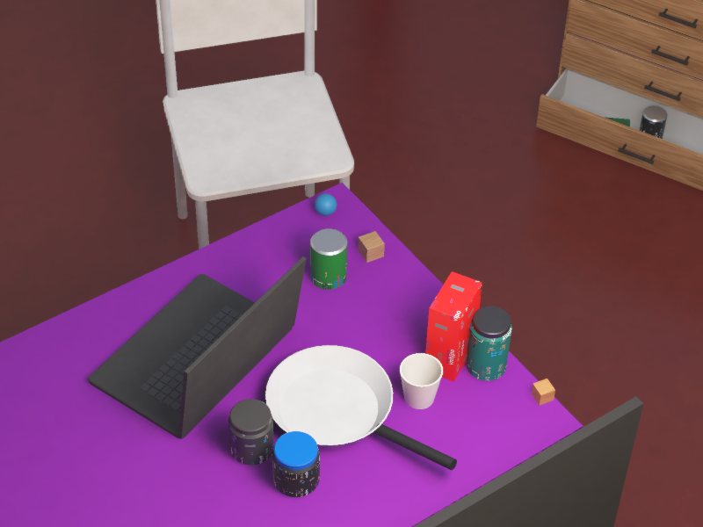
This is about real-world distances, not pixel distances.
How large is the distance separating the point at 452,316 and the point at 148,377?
1.962 feet

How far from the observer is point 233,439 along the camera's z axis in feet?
9.48

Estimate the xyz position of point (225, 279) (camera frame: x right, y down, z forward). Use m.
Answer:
(-0.258, 0.033, 3.249)

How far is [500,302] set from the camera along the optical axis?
4.41m

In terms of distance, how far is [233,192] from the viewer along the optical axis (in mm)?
4044

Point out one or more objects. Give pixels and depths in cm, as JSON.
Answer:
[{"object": "pan", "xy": [337, 400], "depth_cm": 303.4}, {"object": "jar", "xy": [295, 464], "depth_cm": 281.5}]

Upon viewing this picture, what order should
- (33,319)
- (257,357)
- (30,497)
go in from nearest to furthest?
(30,497), (257,357), (33,319)

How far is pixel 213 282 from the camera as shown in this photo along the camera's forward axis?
10.588ft

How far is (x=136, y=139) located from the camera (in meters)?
4.84

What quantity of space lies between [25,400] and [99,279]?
1.43m

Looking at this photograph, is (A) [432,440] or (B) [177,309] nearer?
(A) [432,440]

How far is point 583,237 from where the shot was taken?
4.59 metres

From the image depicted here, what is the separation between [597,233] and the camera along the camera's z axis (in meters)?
4.60

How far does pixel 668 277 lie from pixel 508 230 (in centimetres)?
47.4

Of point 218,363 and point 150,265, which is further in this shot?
point 150,265

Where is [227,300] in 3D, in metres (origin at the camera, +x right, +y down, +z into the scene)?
(-0.250, 0.075, 3.193)

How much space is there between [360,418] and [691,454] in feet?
4.49

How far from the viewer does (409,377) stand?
3.04 metres
